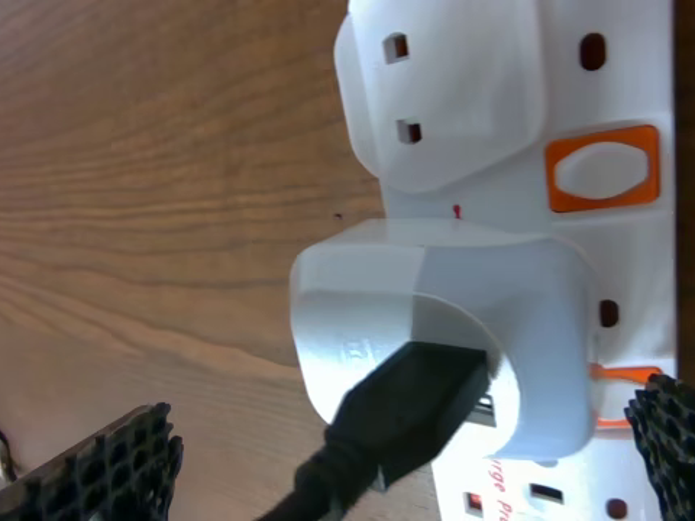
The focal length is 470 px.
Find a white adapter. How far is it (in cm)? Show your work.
Location: (507, 93)
Endpoints: (297, 259), (674, 259)
Apparent size = 674 - 297 = 377 px
Real size ~ 8.2 cm
Depth = focal length * real size / apparent size = 470 * 8.2 / 377 = 10.2 cm
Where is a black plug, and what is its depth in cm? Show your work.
Location: (404, 411)
Endpoints: (343, 400), (406, 474)
Apparent size = sqrt((406 - 343)**2 + (474 - 400)**2) = 97 px
Real size ~ 1.5 cm
Depth = focal length * real size / apparent size = 470 * 1.5 / 97 = 7.3 cm
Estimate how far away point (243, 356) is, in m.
0.222
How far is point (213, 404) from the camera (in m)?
0.250
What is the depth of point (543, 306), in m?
0.082
